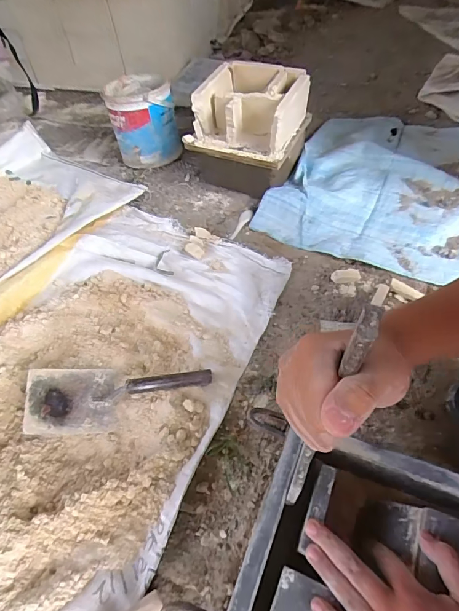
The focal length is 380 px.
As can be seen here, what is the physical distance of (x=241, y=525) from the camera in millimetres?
499

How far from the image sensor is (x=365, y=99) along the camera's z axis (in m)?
1.267

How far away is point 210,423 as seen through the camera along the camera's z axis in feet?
1.927

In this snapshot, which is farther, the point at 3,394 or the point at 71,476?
the point at 3,394

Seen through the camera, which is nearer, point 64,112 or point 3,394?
point 3,394

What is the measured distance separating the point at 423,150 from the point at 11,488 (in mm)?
1161

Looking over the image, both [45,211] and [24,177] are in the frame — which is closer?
[45,211]

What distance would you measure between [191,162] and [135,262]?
0.385 m

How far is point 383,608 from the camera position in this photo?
1.086ft

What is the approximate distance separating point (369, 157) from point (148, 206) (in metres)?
0.587

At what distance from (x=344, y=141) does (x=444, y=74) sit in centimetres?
58.5

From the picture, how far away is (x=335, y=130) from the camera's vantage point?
1.085 meters

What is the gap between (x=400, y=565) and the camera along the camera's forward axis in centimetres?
36.0

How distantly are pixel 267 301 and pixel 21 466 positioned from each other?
487 mm

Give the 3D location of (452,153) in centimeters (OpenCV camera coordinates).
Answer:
(58.9, -40.2, 99.3)

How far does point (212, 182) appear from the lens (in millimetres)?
1026

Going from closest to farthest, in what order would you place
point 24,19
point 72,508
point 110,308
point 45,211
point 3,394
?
point 72,508 → point 3,394 → point 110,308 → point 45,211 → point 24,19

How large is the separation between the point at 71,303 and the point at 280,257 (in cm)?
44.2

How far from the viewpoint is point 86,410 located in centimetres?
59.5

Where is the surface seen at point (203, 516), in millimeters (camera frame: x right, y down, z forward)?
(-36, 290, 516)

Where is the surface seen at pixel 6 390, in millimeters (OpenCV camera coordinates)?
(-376, 144, 633)

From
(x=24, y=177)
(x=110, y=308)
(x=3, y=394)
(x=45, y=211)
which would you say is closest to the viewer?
(x=3, y=394)

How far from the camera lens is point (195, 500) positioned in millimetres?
529
